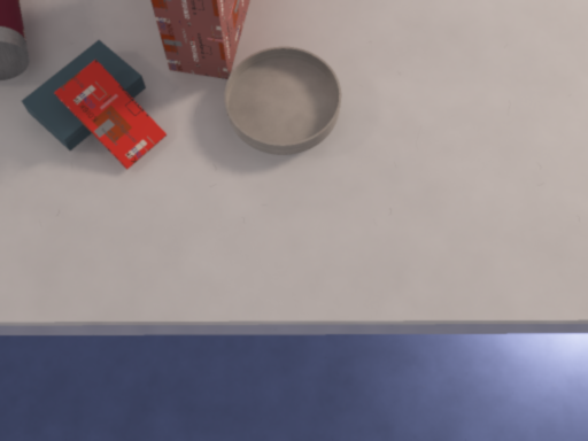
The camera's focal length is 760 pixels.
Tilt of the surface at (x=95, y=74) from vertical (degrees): 69 deg
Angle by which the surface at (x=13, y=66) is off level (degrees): 90 deg
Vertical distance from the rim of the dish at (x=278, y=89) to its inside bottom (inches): 0.5 in
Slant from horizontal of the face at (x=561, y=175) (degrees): 0 deg
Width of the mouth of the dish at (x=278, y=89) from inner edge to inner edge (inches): 3.4 in
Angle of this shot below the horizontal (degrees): 66 deg
